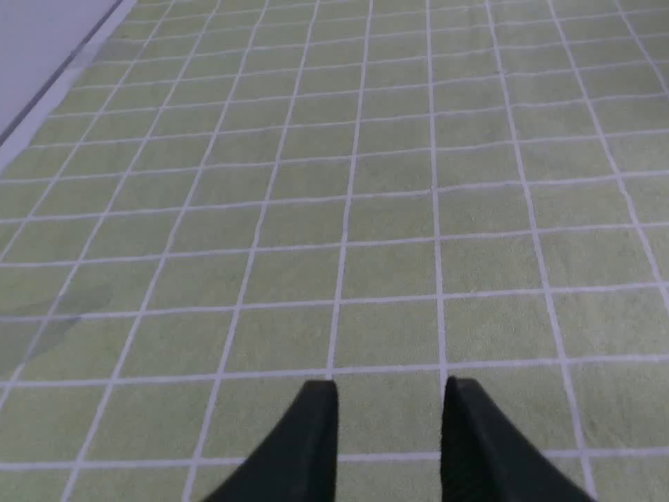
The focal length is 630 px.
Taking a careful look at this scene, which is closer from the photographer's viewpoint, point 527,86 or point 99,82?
point 527,86

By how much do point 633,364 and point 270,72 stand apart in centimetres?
33.8

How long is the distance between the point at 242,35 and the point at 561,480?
51.0 centimetres

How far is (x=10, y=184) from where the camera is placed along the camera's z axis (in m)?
0.42

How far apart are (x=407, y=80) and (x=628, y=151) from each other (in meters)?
0.16

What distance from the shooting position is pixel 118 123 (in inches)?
17.97

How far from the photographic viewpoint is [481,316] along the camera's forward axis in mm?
276

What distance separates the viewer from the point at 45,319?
0.32m

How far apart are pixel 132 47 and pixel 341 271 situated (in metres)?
0.35

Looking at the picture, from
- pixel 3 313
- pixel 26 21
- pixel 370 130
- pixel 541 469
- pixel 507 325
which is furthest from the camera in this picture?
pixel 26 21

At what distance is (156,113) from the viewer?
458mm

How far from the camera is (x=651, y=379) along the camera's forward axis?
0.24 meters

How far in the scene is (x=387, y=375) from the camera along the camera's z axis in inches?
10.31

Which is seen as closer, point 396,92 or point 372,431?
point 372,431

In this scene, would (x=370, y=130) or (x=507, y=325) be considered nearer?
(x=507, y=325)

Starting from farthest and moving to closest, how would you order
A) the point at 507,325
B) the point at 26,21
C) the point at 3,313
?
the point at 26,21 > the point at 3,313 > the point at 507,325

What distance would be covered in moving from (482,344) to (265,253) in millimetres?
125

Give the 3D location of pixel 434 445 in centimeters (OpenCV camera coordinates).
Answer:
(3.8, 7.3, 23.5)

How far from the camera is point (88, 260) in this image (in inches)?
13.77

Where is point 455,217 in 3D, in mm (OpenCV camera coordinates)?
(63, -17, 327)

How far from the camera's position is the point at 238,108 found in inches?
17.58

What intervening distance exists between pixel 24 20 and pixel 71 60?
53 millimetres

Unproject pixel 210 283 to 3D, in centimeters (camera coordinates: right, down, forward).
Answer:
(-6.3, 1.6, 32.0)
